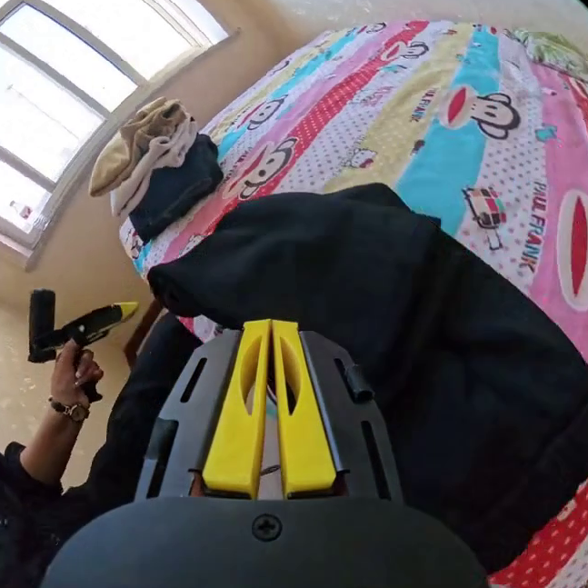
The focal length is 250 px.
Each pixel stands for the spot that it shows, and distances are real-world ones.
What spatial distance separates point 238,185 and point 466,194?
0.402 metres

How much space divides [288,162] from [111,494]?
2.014 ft

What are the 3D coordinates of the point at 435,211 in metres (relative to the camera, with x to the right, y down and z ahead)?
(0.165, -0.099, 0.269)

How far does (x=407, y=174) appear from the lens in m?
0.310

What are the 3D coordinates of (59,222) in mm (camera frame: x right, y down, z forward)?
(-1041, -378, 832)

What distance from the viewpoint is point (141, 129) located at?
0.370 meters

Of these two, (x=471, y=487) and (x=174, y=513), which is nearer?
(x=174, y=513)

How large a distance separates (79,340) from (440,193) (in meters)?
0.511

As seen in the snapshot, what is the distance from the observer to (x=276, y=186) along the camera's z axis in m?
0.413

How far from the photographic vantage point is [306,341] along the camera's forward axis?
0.105 m

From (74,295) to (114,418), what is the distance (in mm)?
1112

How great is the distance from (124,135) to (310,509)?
57.0 cm

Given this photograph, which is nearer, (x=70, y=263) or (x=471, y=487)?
(x=471, y=487)

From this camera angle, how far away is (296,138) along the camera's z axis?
1.550 feet

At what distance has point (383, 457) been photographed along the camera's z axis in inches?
2.38

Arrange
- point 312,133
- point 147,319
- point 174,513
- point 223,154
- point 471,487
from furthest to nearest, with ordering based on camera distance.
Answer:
point 147,319, point 223,154, point 312,133, point 471,487, point 174,513

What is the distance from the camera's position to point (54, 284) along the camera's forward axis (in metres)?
0.912

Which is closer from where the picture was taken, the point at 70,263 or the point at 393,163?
the point at 393,163

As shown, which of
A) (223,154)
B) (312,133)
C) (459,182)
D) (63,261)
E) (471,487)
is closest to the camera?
(471,487)

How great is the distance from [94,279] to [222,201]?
3.471 ft

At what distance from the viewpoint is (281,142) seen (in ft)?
1.639

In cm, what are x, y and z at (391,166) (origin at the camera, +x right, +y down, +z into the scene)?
(13.8, -18.0, 32.8)

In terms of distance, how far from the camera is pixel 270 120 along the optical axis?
0.595 metres
